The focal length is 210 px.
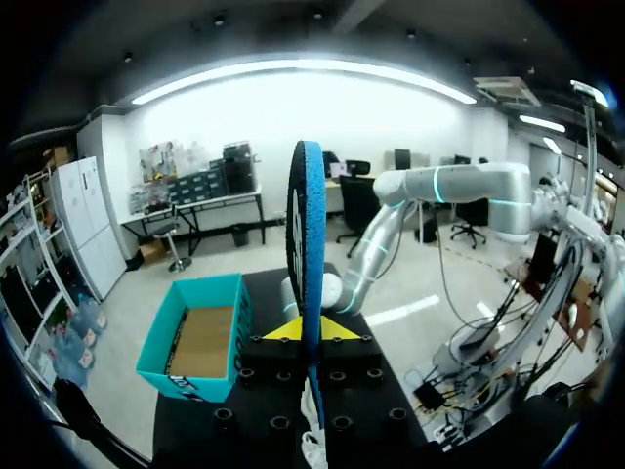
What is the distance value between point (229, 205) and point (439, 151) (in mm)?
4040

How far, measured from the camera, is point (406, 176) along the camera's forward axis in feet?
1.864

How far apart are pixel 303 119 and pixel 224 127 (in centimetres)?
117.9

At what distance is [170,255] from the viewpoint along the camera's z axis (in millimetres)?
2664

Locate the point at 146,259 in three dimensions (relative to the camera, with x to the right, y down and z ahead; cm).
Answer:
(-253.7, 29.9, 238.5)

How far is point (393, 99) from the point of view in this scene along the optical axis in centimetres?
275.1

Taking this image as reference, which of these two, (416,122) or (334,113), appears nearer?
(334,113)

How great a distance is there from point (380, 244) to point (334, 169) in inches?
92.67

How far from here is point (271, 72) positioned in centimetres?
228.8

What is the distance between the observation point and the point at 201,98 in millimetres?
2228

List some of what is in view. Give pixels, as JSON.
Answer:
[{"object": "insole", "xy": [306, 244]}]

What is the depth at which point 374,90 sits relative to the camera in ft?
8.685

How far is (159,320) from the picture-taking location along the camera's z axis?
484 mm

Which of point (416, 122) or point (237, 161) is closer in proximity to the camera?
point (237, 161)

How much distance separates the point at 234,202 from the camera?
9.965 feet

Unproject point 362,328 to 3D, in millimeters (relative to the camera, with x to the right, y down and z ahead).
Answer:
(165, 296, 629)

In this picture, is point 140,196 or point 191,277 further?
point 140,196

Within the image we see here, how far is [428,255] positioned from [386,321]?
4.115 ft
